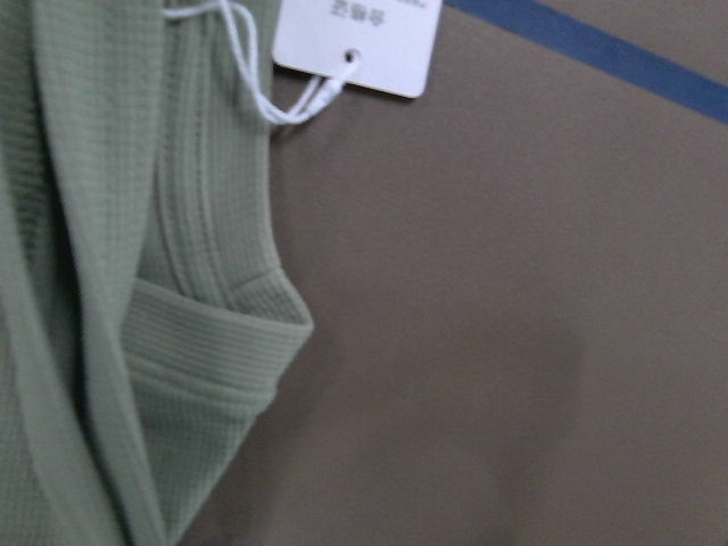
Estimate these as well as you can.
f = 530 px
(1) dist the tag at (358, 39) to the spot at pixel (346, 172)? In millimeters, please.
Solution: Looks like 34 mm.
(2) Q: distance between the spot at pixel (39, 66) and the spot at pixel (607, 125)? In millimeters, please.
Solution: 143 mm
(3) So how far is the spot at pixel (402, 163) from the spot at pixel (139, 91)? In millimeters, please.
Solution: About 66 mm.
